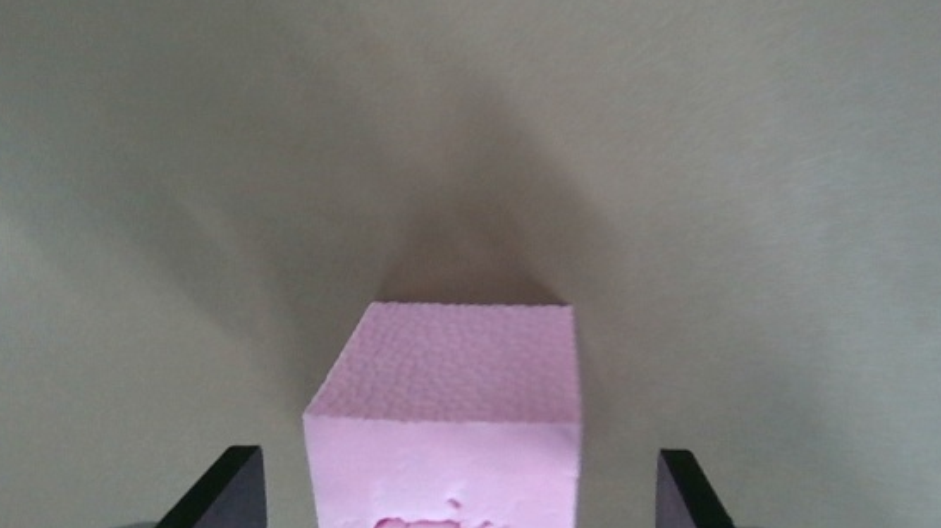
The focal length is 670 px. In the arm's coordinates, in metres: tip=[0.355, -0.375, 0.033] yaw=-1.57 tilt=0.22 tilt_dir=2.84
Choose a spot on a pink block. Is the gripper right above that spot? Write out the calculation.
Pink block: at (448, 468)
Where the gripper would land: (460, 486)
Error right in the picture ≈ 0.000 m
Error up in the picture ≈ 0.018 m
Picture right, in the arm's axes = (cos(yaw), sin(yaw)) = (cos(-1.57), sin(-1.57)) = (0.001, -1.000)
Picture up, in the arm's axes = (-sin(yaw), cos(yaw)) = (1.000, 0.001)
Move = error right × picture right + error up × picture up = 0.000 × (0.001, -1.000) + 0.018 × (1.000, 0.001) = (0.018, 0.000) m
Target = tip + move = (0.355, -0.375) + (0.018, 0.000) = (0.373, -0.375) m
Length of the move = √(0.018² + 0.000²) = 0.018 m
Lined up (within 0.02 m)? 0.018 < 0.02, so yes
